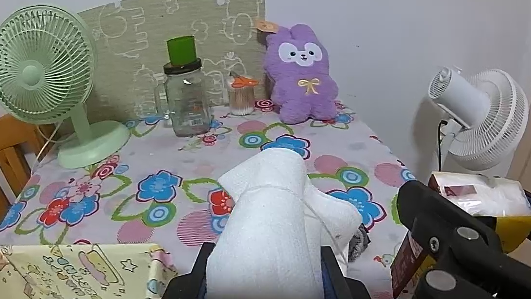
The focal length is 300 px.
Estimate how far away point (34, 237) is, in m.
0.356
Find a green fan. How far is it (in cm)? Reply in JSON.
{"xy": [42, 77], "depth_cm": 36.1}
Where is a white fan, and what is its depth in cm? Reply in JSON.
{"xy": [479, 122], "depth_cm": 60.9}
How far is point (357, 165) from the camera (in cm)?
45.9
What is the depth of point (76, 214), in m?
0.398
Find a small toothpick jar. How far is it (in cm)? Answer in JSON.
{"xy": [241, 94], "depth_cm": 60.4}
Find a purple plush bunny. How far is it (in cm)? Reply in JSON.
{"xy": [303, 77], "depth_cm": 56.0}
